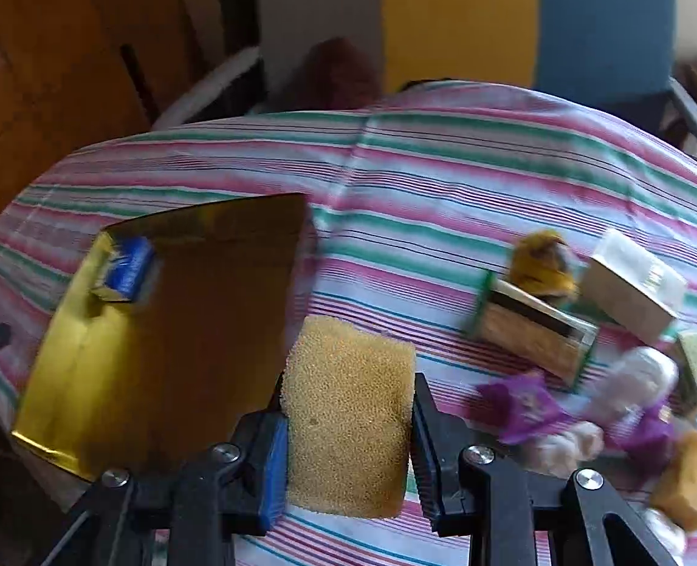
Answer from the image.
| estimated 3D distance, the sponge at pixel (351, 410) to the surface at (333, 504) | 1 inch |
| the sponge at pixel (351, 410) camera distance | 4 inches |
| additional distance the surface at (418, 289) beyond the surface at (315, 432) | 9 inches |
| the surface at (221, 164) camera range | 20 inches |
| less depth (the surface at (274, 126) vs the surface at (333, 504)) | the surface at (333, 504) |
